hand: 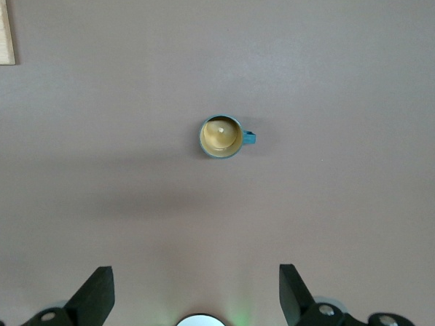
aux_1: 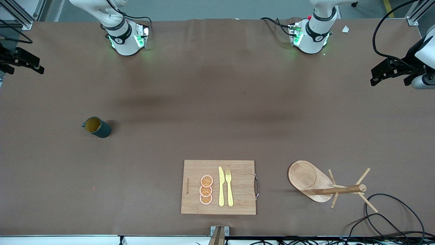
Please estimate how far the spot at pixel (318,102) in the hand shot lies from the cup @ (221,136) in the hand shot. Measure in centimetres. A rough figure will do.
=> 22 centimeters
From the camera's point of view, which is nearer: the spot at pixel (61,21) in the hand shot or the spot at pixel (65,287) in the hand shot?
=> the spot at pixel (61,21) in the hand shot
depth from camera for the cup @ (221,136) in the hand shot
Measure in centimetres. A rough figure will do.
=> 59 centimeters
